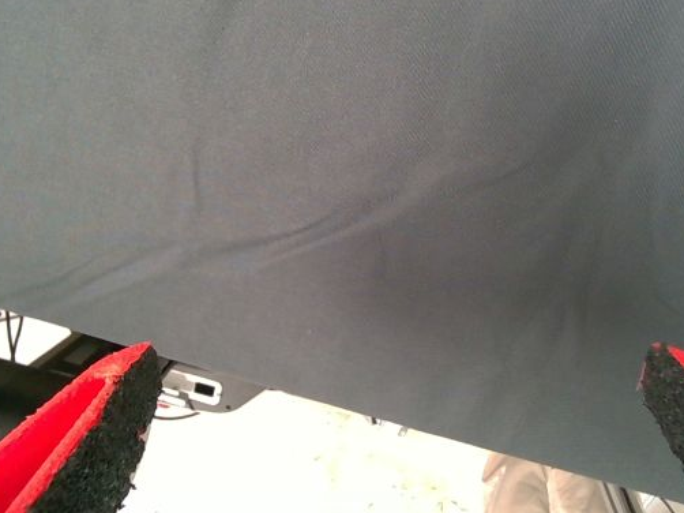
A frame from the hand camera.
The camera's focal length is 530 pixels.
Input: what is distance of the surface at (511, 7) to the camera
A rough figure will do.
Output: ~0.16 m.
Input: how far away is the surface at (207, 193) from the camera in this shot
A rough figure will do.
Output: ~0.20 m.
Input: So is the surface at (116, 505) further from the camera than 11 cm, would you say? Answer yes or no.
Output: No.
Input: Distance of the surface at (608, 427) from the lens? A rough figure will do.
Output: ~0.24 m.
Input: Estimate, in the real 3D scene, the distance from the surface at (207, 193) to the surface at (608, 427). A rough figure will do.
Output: ~0.20 m.
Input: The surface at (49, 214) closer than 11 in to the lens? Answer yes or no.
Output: Yes.
